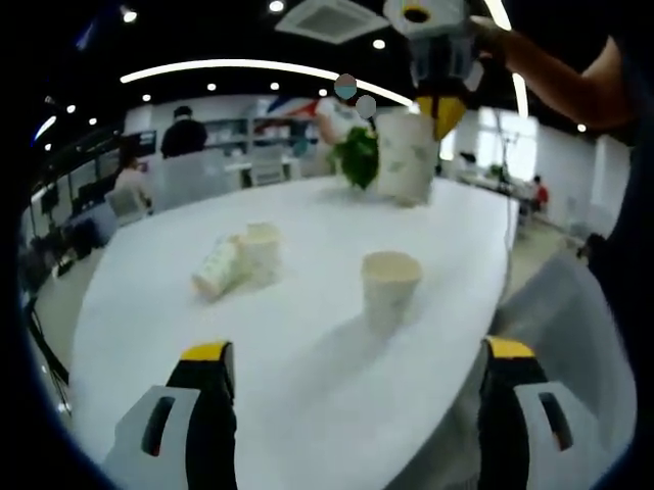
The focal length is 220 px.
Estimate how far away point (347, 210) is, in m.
0.739
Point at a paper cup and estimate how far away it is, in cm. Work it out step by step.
Location: (386, 310)
Endpoints: (364, 294), (412, 294)
Apparent size = 412 - 364 = 48 px
Physical size: about 5.6 cm
Depth = focal length * physical size / apparent size = 220 * 5.6 / 48 = 25.7 cm
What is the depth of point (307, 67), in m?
2.883
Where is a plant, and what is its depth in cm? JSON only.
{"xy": [358, 155], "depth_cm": 73.7}
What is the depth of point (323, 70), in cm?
309.8
